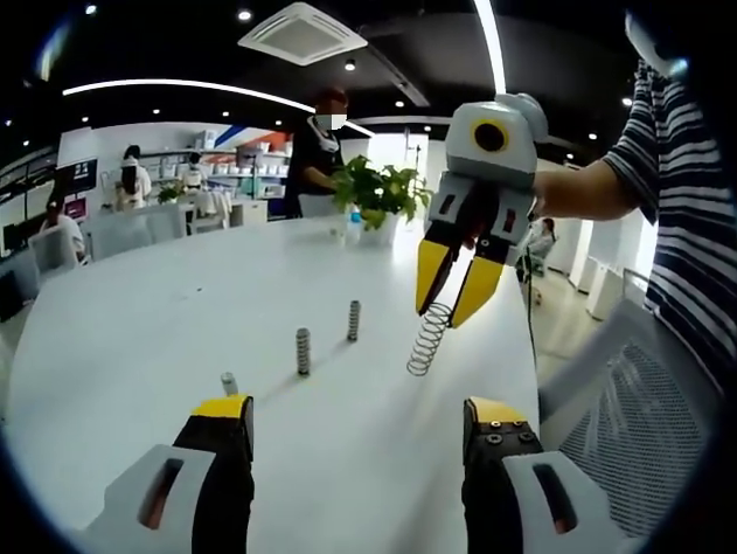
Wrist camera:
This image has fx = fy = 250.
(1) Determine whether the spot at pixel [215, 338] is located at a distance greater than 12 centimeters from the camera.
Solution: yes
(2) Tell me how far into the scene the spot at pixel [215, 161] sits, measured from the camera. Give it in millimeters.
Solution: 3823 millimeters
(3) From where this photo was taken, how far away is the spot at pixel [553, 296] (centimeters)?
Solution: 321.2 centimeters
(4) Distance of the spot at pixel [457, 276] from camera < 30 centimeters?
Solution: no
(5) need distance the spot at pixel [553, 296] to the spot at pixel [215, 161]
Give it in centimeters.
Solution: 658.7 centimeters
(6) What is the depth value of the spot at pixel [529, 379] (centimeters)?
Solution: 26.1 centimeters
